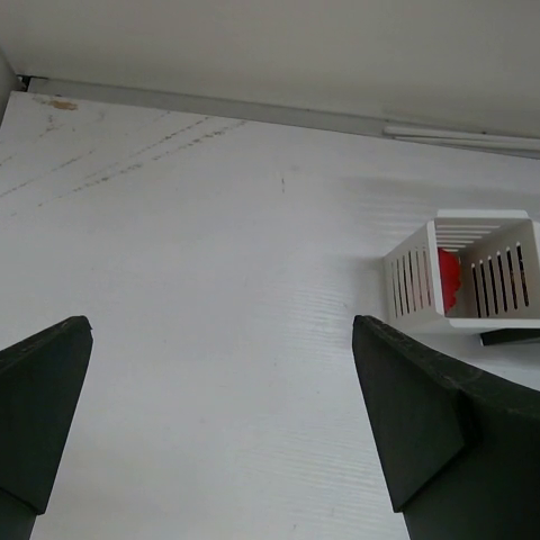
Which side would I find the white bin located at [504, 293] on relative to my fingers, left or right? Right
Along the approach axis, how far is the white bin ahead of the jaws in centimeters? Roughly 13.0 cm
